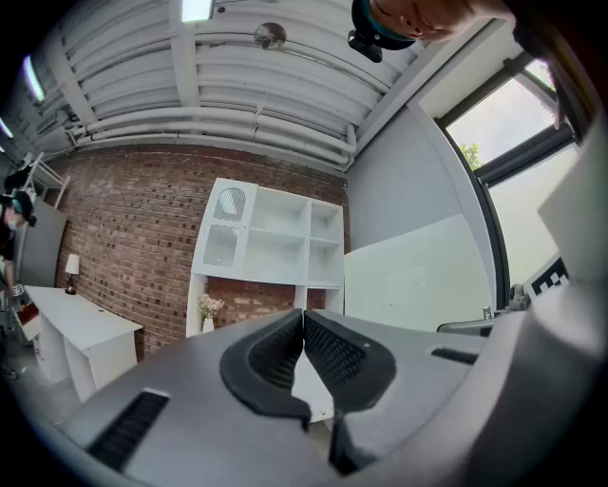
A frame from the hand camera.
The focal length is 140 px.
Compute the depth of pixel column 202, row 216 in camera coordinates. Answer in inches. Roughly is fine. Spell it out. Forty-two inches
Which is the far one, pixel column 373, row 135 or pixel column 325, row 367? Pixel column 373, row 135
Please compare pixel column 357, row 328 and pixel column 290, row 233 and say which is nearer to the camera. Pixel column 357, row 328
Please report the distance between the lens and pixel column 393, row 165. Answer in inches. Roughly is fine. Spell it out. Forty-four inches
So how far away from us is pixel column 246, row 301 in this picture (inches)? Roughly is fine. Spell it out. Forty-one inches
